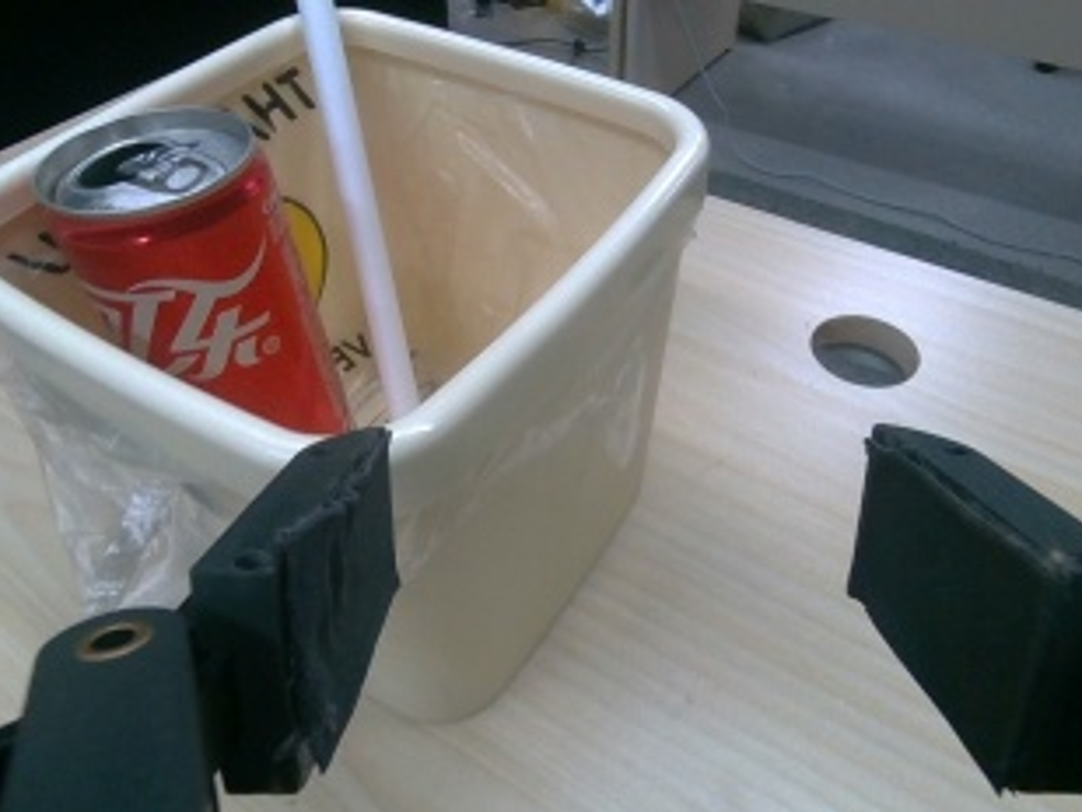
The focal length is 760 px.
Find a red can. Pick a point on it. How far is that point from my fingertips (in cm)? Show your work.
Where the fingertips would meet: at (615, 464), depth ≈ 11.2 cm
Red can: at (155, 194), depth ≈ 18.4 cm
Ahead = object depth − fingertip depth = 18.4 − 11.2 = 7.2 cm
Right of the fingertips ≈ -10.6 cm
Down from the fingertips ≈ -6.1 cm
Straight-line distance = √(ahead² + right² + down²) = √(7.2² + (-10.6)² + (-6.1)²) = 14.2 cm
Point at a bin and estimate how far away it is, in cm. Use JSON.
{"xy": [537, 166], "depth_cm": 25.5}
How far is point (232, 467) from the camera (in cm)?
14.1
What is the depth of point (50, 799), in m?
0.05
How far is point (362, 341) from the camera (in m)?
0.34
